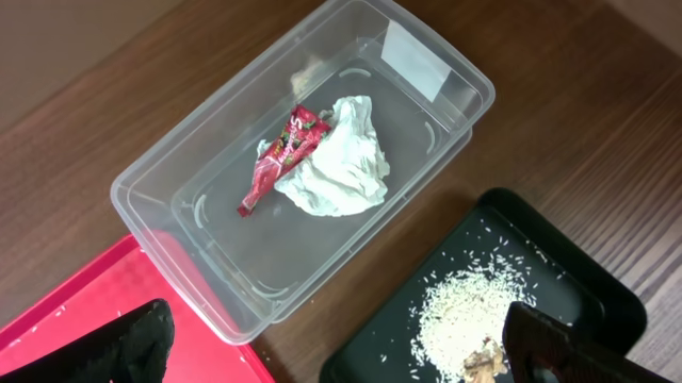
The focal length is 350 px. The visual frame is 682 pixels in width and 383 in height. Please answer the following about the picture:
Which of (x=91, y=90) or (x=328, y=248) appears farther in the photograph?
(x=91, y=90)

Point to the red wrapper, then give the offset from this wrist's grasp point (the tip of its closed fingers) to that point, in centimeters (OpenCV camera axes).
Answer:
[283,154], offset (-5.9, -7.4, 28.5)

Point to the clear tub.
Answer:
(192,265)

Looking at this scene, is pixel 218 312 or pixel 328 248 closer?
pixel 218 312

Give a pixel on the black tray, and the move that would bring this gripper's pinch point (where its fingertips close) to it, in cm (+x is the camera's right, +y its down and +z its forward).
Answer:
(597, 287), offset (26.8, 6.5, 25.8)

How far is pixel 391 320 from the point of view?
36.0cm

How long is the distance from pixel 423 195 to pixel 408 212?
0.027 meters

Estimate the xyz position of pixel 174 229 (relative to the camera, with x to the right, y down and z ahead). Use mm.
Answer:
(-173, 41, 365)

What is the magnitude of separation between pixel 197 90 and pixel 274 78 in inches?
5.54

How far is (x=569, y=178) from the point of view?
39.4 centimetres

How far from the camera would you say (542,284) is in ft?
1.195

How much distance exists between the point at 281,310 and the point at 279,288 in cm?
8.4

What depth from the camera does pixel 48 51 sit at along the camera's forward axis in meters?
0.465

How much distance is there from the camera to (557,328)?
0.245ft

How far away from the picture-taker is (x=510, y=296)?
14.23 inches

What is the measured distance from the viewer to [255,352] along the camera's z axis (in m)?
0.359

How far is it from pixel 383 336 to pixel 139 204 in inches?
10.68

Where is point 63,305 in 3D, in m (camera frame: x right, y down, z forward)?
(-0.302, 0.127, 0.376)

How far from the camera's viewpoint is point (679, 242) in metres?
0.371

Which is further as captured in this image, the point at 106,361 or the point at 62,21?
the point at 62,21
